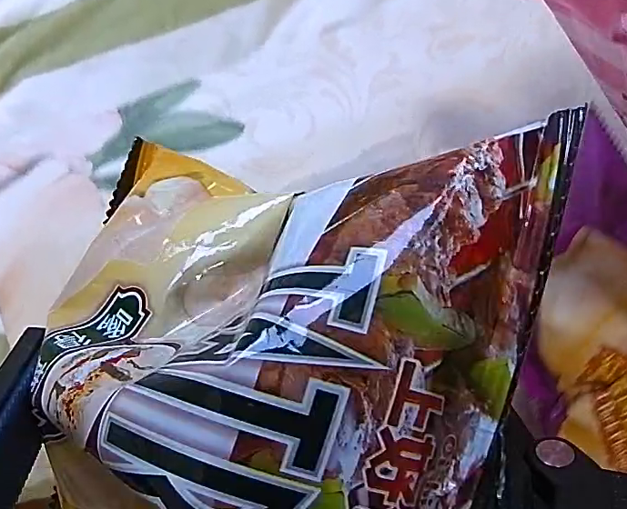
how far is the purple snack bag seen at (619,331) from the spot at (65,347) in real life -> 153 mm.
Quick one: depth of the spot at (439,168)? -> 92 mm.
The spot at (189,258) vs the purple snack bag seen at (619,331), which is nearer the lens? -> The spot at (189,258).
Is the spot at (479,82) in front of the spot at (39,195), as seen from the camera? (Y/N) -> N.
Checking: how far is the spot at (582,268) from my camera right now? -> 165 mm.
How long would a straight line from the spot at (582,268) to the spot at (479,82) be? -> 118 mm.
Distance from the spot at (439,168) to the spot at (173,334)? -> 52 mm.
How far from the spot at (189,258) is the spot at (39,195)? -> 142 mm.
